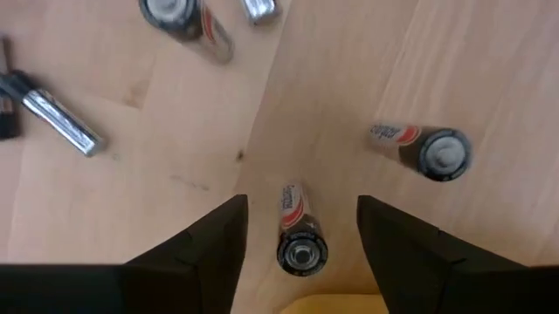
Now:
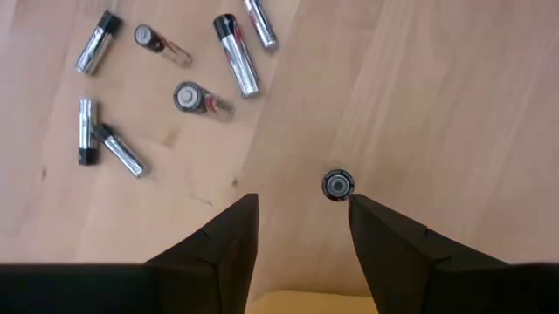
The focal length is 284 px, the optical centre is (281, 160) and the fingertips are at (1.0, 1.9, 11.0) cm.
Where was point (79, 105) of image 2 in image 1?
out of view
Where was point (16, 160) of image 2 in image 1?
out of view
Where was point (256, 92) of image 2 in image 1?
[271, 14]
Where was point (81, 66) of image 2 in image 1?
out of view
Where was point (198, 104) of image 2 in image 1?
[189, 15]
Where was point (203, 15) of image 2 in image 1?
out of view
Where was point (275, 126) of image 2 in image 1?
[298, 70]
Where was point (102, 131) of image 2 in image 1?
[17, 83]
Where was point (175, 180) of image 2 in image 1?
[148, 157]
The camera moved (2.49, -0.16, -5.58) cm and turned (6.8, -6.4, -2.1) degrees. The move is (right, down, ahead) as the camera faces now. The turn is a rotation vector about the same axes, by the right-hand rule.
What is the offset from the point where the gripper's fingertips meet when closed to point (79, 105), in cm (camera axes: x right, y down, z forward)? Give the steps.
Same point in image 1: out of view, so can't triangulate
Estimated depth ≈ 18.0 cm
Right of the camera ≈ -13.0 cm
Down from the camera ≈ -3.5 cm
From the fingertips = (right, down, depth) - fingertips = (-13.0, -3.5, 18.0) - (1.0, 1.9, 11.0) = (-14.0, -5.4, 7.0) cm
Between the fingers? no
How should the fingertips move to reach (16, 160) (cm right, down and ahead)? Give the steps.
Same point in image 1: out of view, so can't triangulate
Estimated depth ≈ 19.8 cm
Right of the camera ≈ -18.8 cm
Down from the camera ≈ 0.1 cm
From the fingertips = (right, down, depth) - fingertips = (-18.8, 0.1, 19.8) - (1.0, 1.9, 11.0) = (-19.8, -1.8, 8.8) cm
Between the fingers? no
